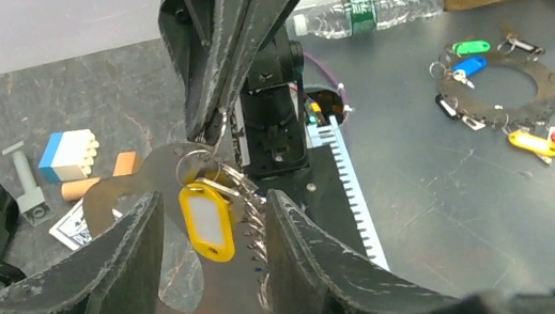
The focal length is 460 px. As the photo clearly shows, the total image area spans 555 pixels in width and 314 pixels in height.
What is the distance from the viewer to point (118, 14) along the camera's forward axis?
0.789 meters

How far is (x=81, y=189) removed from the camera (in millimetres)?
554

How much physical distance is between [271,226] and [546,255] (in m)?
0.428

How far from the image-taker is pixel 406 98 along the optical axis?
2.050 feet

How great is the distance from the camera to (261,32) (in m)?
0.184

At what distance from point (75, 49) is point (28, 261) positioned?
0.460 m

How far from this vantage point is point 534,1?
2.395 ft

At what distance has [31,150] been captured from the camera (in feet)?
2.101

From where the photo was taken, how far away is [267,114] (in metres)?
0.570

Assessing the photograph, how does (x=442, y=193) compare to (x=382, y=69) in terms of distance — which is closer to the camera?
(x=442, y=193)

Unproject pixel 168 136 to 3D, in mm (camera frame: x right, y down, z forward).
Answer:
(-152, -29, 630)

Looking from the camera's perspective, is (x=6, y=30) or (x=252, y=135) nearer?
(x=252, y=135)

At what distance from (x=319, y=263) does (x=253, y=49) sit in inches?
4.50

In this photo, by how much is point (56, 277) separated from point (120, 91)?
2.225ft

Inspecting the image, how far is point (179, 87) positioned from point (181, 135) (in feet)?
0.344

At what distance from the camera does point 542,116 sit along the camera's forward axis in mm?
575

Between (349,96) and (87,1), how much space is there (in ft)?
1.583

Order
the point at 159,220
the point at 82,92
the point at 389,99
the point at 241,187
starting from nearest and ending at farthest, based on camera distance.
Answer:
the point at 159,220 < the point at 241,187 < the point at 389,99 < the point at 82,92

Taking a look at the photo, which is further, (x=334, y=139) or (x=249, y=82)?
(x=334, y=139)

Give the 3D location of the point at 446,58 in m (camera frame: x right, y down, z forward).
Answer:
(0.229, -0.136, 0.662)

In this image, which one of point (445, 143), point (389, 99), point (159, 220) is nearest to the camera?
point (159, 220)

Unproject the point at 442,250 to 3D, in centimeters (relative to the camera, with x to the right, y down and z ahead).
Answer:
(16.0, 9.2, 48.1)

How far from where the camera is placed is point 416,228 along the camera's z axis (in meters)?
0.499
